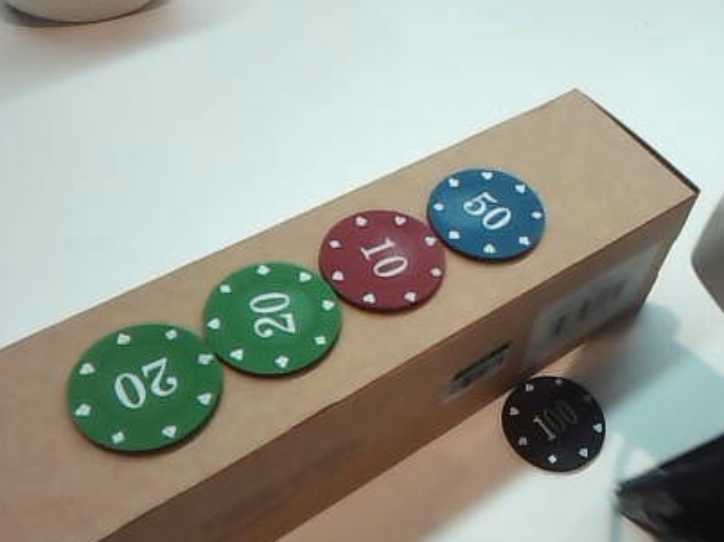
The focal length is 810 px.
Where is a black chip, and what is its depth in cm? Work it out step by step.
Pixel: (552, 420)
Edge pixels: (517, 387), (589, 459)
Span in the image = √((589 − 517)² + (459 − 387)²) = 102 px
Physical span ≈ 3.8 cm
Distance from the camera = focal length × physical span / span in the image = 810 × 3.8 / 102 = 30.2 cm
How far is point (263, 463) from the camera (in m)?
0.223
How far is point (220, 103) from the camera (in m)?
0.374
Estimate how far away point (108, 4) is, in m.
0.388
